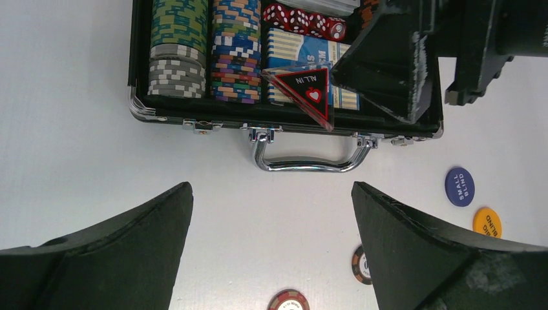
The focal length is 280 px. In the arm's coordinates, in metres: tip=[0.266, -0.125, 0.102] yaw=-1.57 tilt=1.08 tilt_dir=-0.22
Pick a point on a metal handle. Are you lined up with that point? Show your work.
Metal handle: pixel (305, 164)
Where the gripper would land, going straight down: (231, 192)
Gap right in the image ≈ 0.067 m
Gap up in the image ≈ 0.026 m
Image right, in the arm's axes = (cos(yaw), sin(yaw)) = (cos(-1.57), sin(-1.57)) = (0.001, -1.000)
Image up, in the arm's axes = (-sin(yaw), cos(yaw)) = (1.000, 0.001)
Move = gap right × image right + gap up × image up = 0.067 × (0.001, -1.000) + 0.026 × (1.000, 0.001) = (0.026, -0.067) m
Goal = tip + move = (0.266, -0.125) + (0.026, -0.067) = (0.292, -0.192) m
Length of the move = √(0.026² + (-0.067)²) = 0.072 m
Lined up (within 0.02 m)? 0.072 ≥ 0.02, so no
